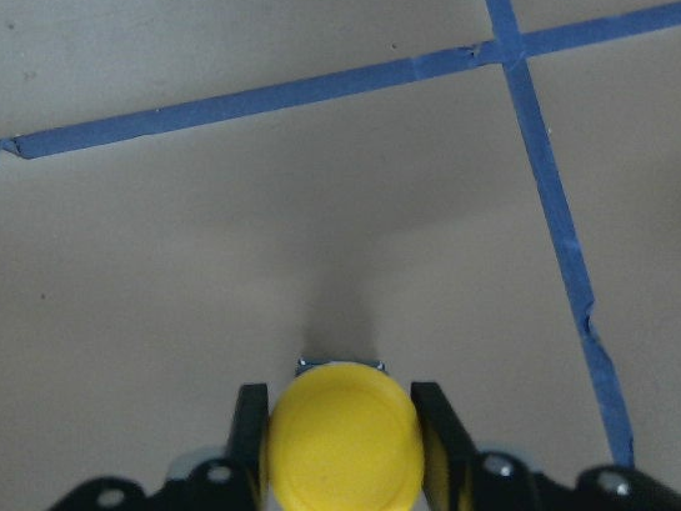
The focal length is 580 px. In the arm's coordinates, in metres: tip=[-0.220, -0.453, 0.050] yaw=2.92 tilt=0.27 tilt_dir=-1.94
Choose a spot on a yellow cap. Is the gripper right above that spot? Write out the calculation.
Yellow cap: pixel (345, 435)
Spot straight below the gripper: (340, 424)
Offset right in the image ≈ -0.001 m
Offset up in the image ≈ 0.002 m
Image right, in the arm's axes = (cos(yaw), sin(yaw)) = (cos(2.92), sin(2.92)) = (-0.976, 0.220)
Image up, in the arm's axes = (-sin(yaw), cos(yaw)) = (-0.220, -0.976)
Move = offset right × image right + offset up × image up = -0.001 × (-0.976, 0.220) + 0.002 × (-0.220, -0.976) = (0.001, -0.002) m
Goal = tip + move = (-0.220, -0.453) + (0.001, -0.002) = (-0.219, -0.455) m
Length of the move = √(0.001² + (-0.002)²) = 0.002 m
Lined up (within 0.02 m)? 0.002 < 0.02, so yes
